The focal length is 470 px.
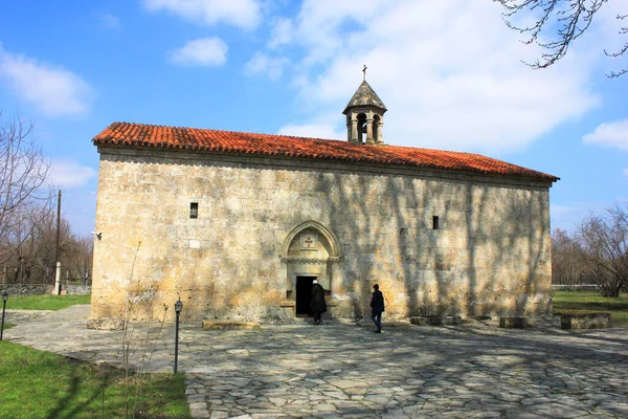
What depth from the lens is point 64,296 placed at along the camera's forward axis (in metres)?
29.1

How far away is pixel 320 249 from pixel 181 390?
9.20 m

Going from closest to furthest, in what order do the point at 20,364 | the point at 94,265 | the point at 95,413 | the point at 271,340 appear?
1. the point at 95,413
2. the point at 20,364
3. the point at 271,340
4. the point at 94,265

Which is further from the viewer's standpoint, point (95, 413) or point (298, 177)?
point (298, 177)

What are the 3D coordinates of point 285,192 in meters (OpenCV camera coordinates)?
(-0.92, -0.55, 14.83)

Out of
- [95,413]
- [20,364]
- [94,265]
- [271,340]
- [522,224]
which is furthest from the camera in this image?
[522,224]

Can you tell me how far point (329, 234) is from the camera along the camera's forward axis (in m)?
15.0

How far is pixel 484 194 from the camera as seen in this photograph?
666 inches

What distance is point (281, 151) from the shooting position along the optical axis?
1473cm

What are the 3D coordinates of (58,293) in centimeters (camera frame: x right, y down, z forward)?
(-1753, 577, 3191)

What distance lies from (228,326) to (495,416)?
8510 millimetres

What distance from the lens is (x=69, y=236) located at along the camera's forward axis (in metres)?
48.9

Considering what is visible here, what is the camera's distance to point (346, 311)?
14898 mm

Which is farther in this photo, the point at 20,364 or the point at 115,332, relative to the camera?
the point at 115,332

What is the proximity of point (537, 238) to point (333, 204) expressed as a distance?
813cm

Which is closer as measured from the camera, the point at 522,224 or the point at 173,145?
the point at 173,145

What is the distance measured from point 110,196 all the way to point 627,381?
12796 millimetres

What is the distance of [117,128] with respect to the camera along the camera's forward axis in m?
15.3

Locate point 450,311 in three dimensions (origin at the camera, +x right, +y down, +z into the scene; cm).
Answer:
(468, 350, 1596)

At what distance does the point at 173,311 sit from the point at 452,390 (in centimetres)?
937

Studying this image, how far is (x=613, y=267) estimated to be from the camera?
27.2 meters

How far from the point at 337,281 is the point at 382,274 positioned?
1555mm

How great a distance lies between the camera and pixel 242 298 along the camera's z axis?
14.0 meters
